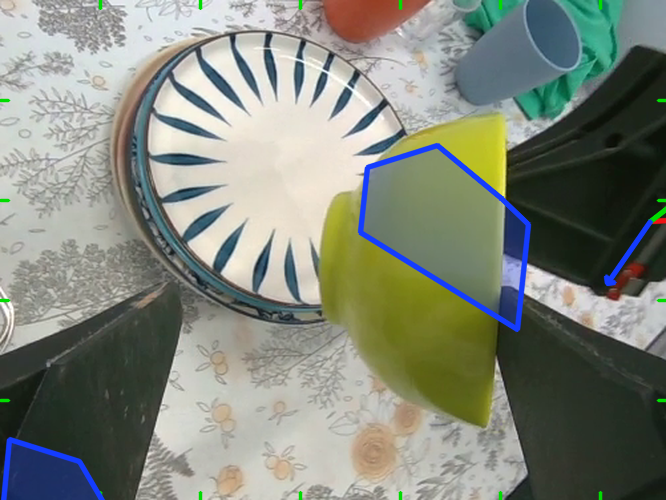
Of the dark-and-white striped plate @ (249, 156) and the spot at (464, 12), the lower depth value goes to the dark-and-white striped plate @ (249, 156).
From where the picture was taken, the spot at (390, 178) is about 159 millimeters away.
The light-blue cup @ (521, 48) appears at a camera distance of 453 millimeters.
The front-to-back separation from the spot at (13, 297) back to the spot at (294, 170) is 56 millimeters.
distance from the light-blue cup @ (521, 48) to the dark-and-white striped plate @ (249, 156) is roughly 272 millimeters
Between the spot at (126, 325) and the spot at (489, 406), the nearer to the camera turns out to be the spot at (126, 325).
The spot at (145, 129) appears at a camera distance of 310 millimeters.
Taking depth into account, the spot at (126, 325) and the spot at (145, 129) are 225 millimeters apart.
